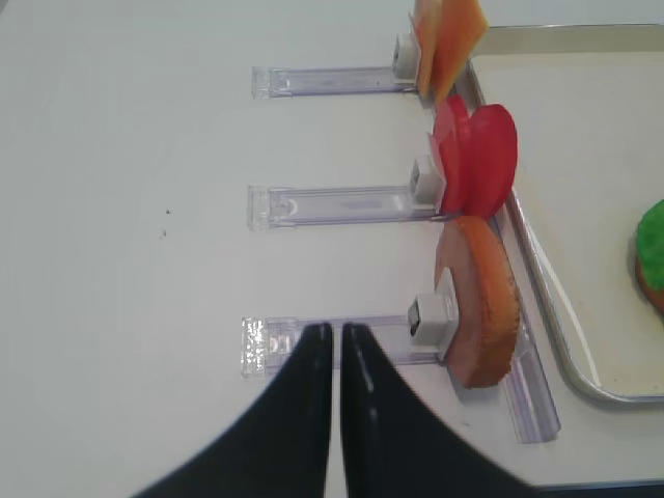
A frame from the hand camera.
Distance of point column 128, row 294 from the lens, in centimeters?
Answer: 33.9 cm.
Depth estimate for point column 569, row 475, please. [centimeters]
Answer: 26.3 cm.
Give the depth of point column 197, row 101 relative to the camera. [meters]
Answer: 0.456 m.
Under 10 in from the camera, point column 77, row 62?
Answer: No.
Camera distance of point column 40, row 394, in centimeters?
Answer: 30.0 cm.
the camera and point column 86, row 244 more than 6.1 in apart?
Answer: Yes.
